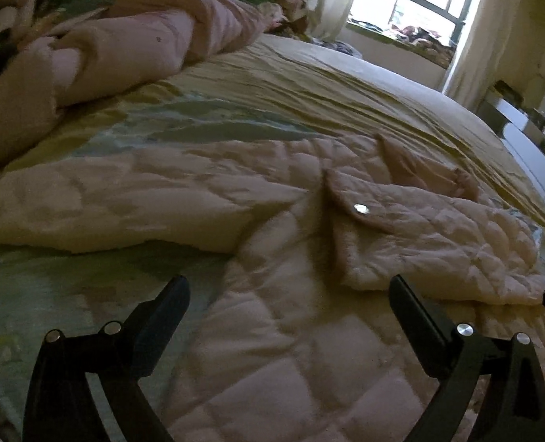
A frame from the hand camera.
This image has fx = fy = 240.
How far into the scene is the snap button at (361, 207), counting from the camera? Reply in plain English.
The photo places the snap button at (361, 207) at a depth of 234 millimetres.
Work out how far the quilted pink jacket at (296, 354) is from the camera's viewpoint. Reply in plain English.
The depth of the quilted pink jacket at (296, 354) is 160 millimetres.
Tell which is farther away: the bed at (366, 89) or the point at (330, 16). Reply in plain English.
From the camera's viewpoint, the farther of the bed at (366, 89) and the point at (330, 16) is the point at (330, 16).
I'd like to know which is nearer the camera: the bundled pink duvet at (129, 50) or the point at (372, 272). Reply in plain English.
From the camera's viewpoint, the closer of the bundled pink duvet at (129, 50) and the point at (372, 272) is the point at (372, 272).
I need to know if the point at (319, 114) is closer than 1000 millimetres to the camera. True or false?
True.
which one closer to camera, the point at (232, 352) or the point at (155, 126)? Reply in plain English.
The point at (232, 352) and the point at (155, 126) differ in depth, and the closer of them is the point at (232, 352).
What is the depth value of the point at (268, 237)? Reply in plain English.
By my estimate, the point at (268, 237) is 230 millimetres from the camera.
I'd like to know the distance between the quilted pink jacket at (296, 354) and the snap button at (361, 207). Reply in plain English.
A string stretched from the quilted pink jacket at (296, 354) to the snap button at (361, 207) would measure 152 millimetres.
